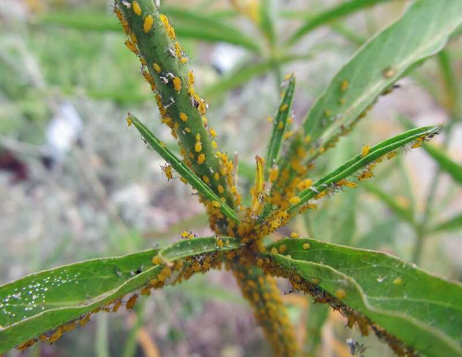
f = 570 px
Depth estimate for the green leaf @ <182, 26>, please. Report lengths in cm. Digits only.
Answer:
15.3
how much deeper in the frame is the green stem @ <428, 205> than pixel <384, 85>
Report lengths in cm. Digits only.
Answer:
5.7
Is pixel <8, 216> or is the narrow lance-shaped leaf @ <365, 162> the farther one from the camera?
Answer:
pixel <8, 216>
